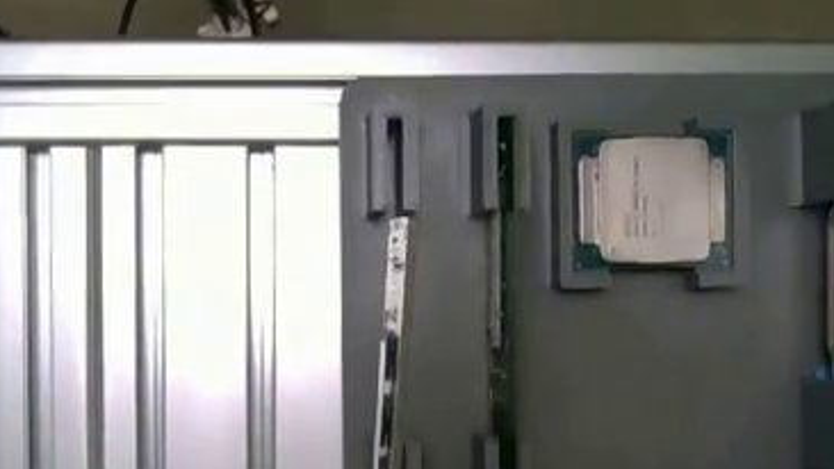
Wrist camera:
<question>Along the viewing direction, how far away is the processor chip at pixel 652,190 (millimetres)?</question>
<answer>296 mm, roughly.</answer>
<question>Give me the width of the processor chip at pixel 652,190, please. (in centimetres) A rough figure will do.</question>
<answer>Somewhere near 5 cm.</answer>
